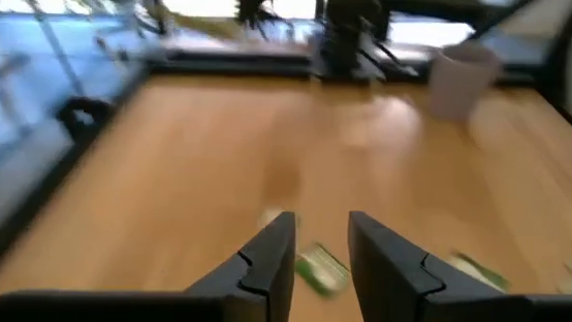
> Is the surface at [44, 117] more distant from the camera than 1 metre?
yes
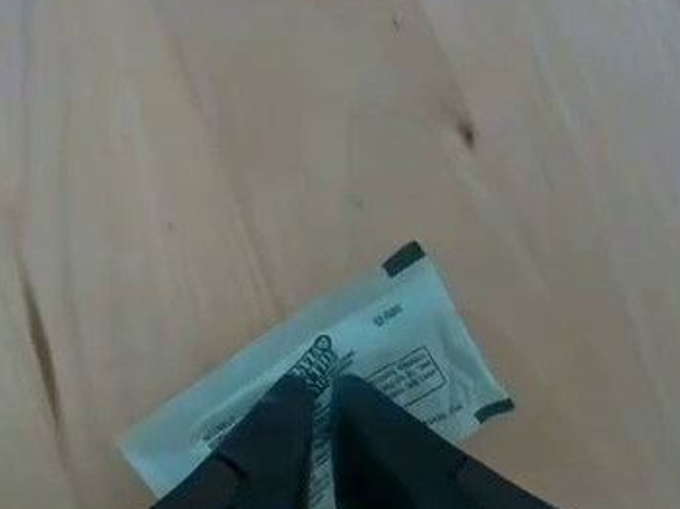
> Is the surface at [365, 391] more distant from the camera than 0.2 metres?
no
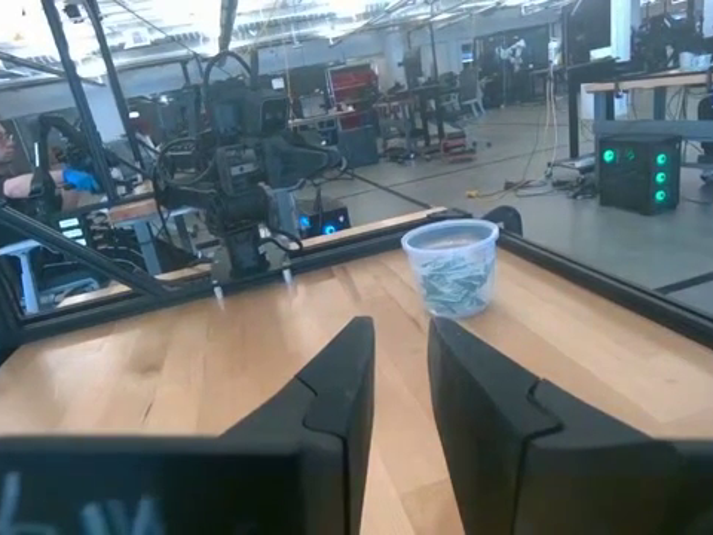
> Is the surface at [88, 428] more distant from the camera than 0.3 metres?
yes
